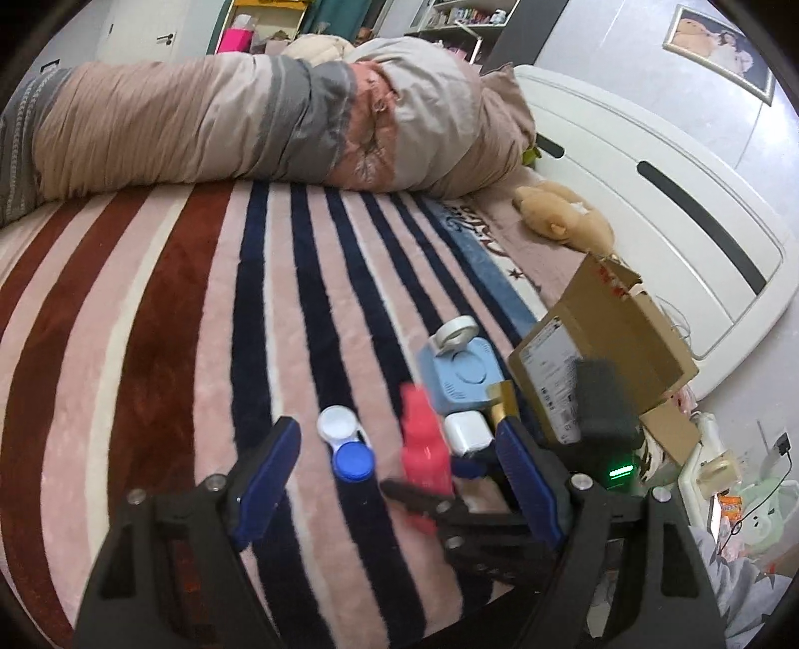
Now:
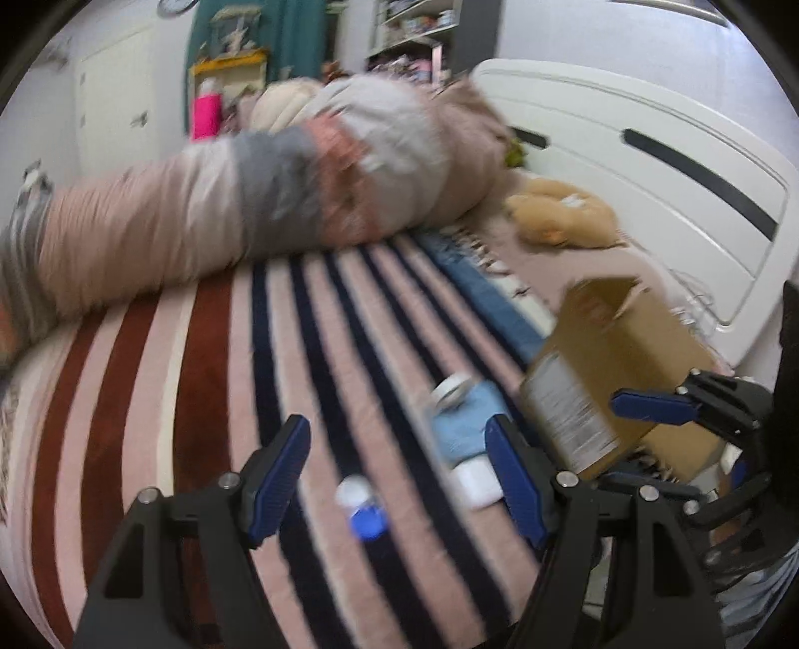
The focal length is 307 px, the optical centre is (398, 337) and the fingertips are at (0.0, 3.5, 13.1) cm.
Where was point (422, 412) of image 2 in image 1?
[414, 355]
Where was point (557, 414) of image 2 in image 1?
[550, 384]
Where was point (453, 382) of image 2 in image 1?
[459, 323]
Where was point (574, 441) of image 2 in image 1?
[565, 414]
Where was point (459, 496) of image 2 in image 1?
[450, 445]
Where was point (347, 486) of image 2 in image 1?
[330, 415]
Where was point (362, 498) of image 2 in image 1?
[346, 432]
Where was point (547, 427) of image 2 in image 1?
[535, 398]
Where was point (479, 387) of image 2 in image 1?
[477, 341]
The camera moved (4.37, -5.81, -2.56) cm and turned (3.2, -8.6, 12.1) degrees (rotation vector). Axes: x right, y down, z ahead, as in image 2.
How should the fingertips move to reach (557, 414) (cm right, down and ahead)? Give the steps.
Same point in image 1: (550, 384)
Lens distortion: noticeable, but triangulation still works here
Corrected for the turn = (550, 384) rotated by (-3.2, 8.6, -12.1) degrees = (623, 365)
Disparity in x = 623 - 557 = 66 px
Pixels from centre = 623 - 398 = 225 px
Depth = (focal length * move right - pixels from centre * move ahead) / disparity = (307 * 4.37 - 225 * (-2.56)) / 66 = (1341.59 - (-576)) / 66 = 1917.59 / 66 = 29.1 cm
Right of the camera: about 17.0 cm
Down from the camera: about 8.2 cm
From the fingertips = (right, down, depth) - fingertips = (17.0, 8.2, 29.1) - (0.0, 3.5, 13.1) = (17.0, 4.7, 16.0) cm
Between the fingers? no
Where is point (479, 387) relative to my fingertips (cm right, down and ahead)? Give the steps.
Same point in image 1: (477, 341)
Lens distortion: small
Corrected for the turn = (477, 341) rotated by (-3.2, 8.6, -12.1) degrees = (529, 336)
Disparity in y = 336 - 387 = -51 px
Pixels from centre = 336 - 337 = -1 px
Depth = (focal length * move down - pixels from centre * move ahead) / disparity = (307 * (-5.81) - (-1) * (-2.56)) / (-51) = (-1783.67 - 2.56) / (-51) = -1786.23 / (-51) = 35.0 cm
Right of the camera: about 9.4 cm
Down from the camera: about 5.8 cm
From the fingertips = (right, down, depth) - fingertips = (9.4, 5.8, 35.0) - (0.0, 3.5, 13.1) = (9.4, 2.3, 21.9) cm
Between the fingers? no
